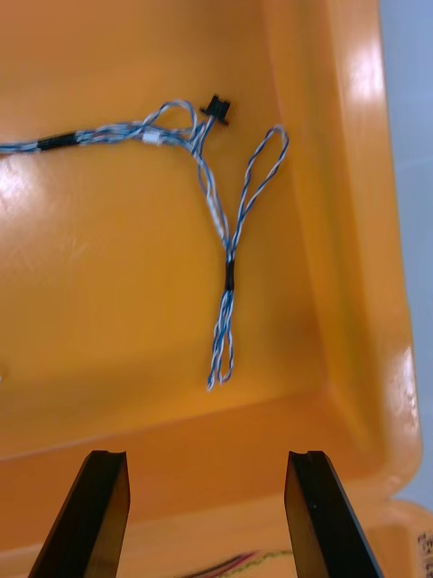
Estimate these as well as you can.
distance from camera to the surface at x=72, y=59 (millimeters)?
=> 165
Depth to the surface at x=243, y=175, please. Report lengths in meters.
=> 0.182
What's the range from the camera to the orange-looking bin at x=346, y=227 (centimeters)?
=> 14.7
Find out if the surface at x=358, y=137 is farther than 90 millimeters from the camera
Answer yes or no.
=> yes
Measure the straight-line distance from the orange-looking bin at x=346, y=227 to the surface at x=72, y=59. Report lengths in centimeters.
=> 14.7
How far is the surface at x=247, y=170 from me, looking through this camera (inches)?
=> 7.1
